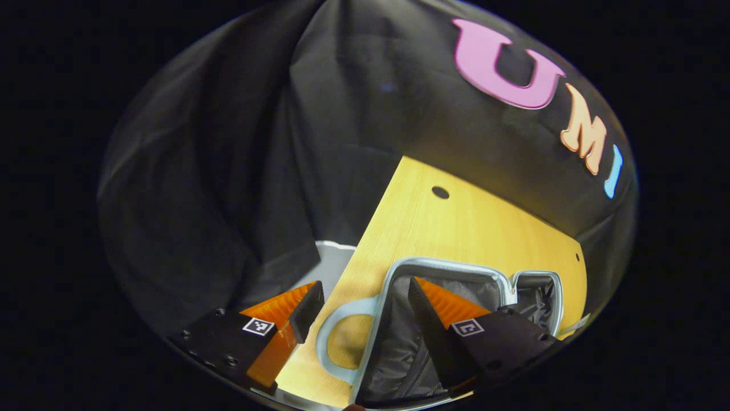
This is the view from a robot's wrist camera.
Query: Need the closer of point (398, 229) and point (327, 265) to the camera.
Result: point (398, 229)
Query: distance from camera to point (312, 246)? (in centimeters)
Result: 91.5
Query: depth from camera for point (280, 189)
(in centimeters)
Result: 64.3
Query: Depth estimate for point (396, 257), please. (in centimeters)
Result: 29.0
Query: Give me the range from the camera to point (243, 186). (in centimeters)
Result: 52.3
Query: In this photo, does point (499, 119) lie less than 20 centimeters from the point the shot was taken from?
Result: no
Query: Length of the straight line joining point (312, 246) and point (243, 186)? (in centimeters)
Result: 52.3
